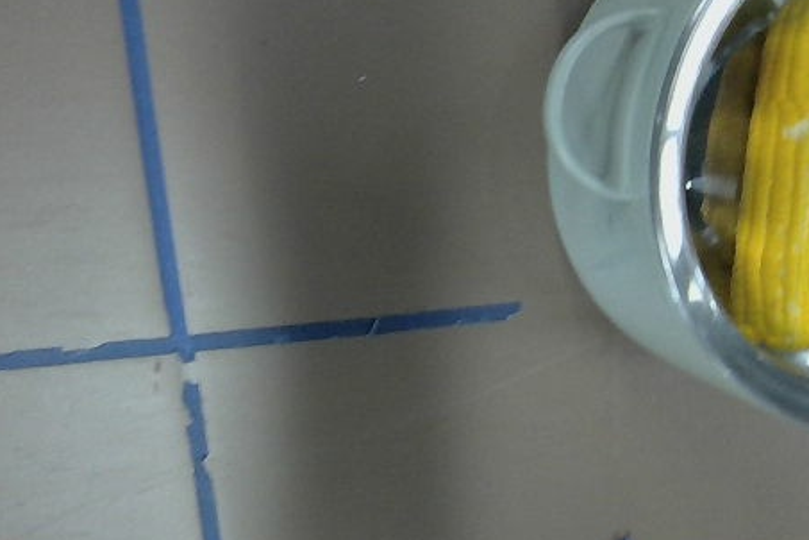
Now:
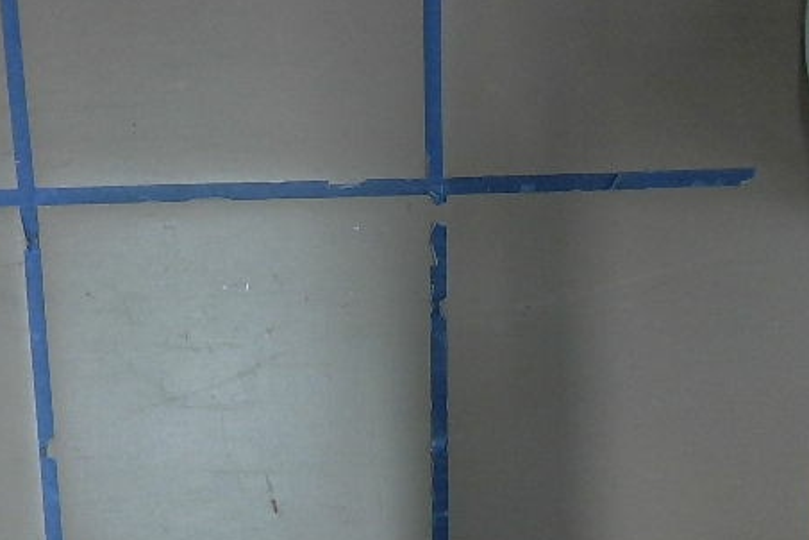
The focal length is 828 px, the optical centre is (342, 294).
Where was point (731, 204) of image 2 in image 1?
[499, 339]
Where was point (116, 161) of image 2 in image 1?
out of view
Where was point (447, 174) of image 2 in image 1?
[191, 331]
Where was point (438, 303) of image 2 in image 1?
[200, 461]
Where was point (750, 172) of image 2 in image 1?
[516, 306]
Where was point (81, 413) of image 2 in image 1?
out of view
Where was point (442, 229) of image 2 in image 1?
[194, 387]
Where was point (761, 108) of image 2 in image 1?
[523, 238]
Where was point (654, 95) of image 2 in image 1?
[407, 233]
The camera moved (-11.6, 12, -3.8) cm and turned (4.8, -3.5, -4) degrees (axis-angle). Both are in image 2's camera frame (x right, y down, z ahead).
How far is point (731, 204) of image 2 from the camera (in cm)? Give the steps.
In image 1: (499, 339)
Lens distortion: small
Without the rotation = (499, 339) rotated by (-4.8, 3.5, 4) degrees = (548, 423)
Disparity in y = 423 - 204 = 219 px
Pixels from centre = 423 - 294 = 129 px
Depth = (focal length · move down - pixels from centre · move ahead) / disparity = (828 · 12 - 129 · (-3.8)) / 219 = (9936 - (-490.2)) / 219 = 10426.2 / 219 = 47.6 cm
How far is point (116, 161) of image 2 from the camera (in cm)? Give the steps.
In image 1: out of view, so can't triangulate
Estimated depth ≈ 47.8 cm
